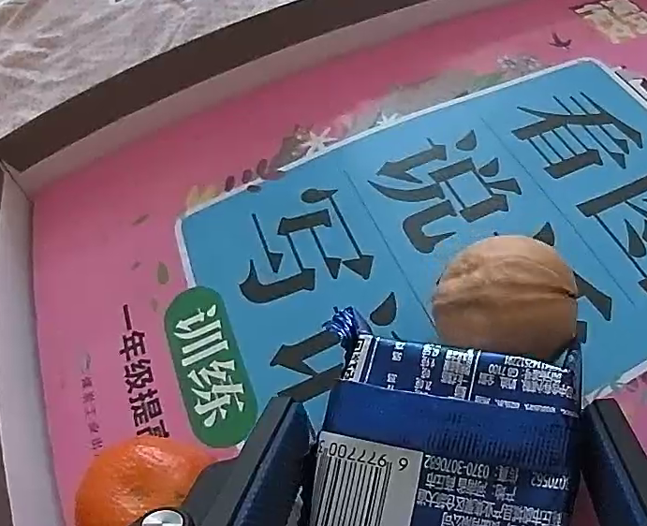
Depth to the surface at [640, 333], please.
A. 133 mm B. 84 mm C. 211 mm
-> A
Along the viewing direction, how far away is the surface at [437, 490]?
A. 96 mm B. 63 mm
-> A
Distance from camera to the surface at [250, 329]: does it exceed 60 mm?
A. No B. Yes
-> B
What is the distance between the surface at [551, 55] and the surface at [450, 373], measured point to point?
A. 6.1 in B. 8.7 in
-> A
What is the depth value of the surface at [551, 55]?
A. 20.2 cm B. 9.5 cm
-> A
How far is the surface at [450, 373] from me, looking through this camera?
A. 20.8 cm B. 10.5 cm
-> B
